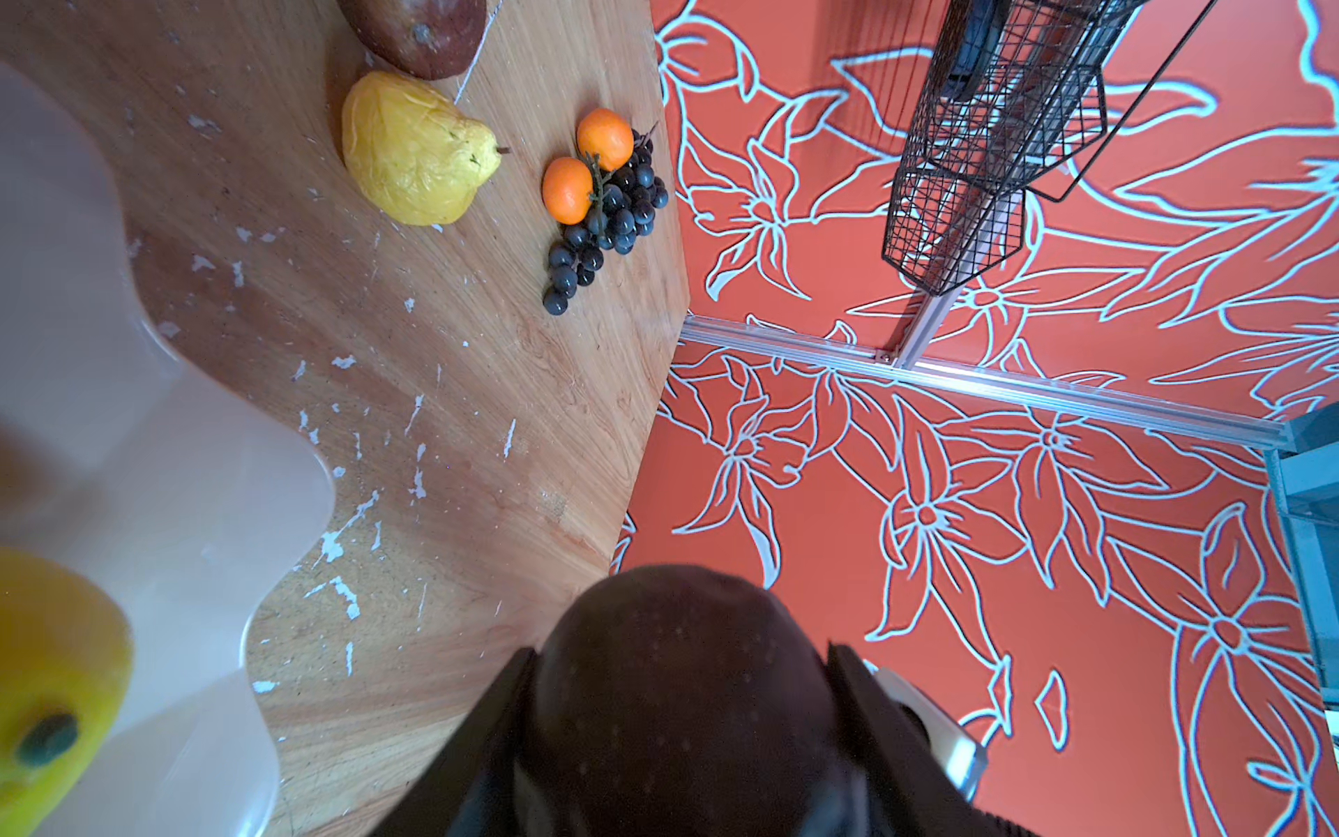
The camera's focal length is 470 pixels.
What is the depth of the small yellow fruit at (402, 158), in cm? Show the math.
Physical size ≈ 5.0 cm
Opposite edges: (372, 202), (446, 98)
Size in the image = √((446 - 372)² + (202 - 98)²) = 128 px
Depth = focal length · physical size / size in the image = 470 · 5.0 / 128 = 18.4 cm
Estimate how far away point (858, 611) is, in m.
0.70
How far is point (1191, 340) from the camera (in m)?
0.62
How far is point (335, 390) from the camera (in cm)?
21.6
